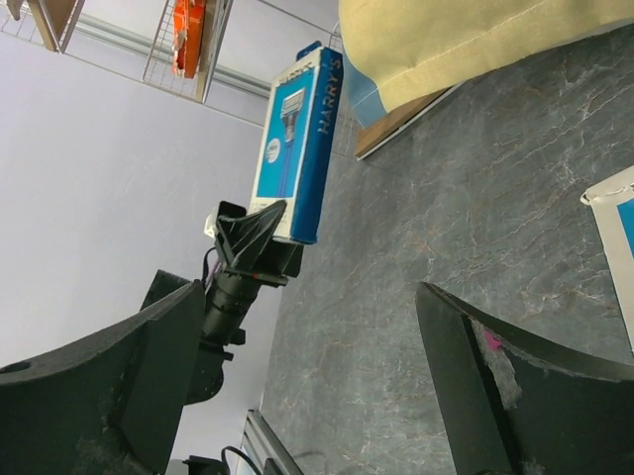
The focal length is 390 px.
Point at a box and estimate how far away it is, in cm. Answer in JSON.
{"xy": [295, 147], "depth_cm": 39.6}
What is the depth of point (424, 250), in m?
0.383
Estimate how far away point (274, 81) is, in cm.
45.8
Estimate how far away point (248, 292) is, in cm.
45.1
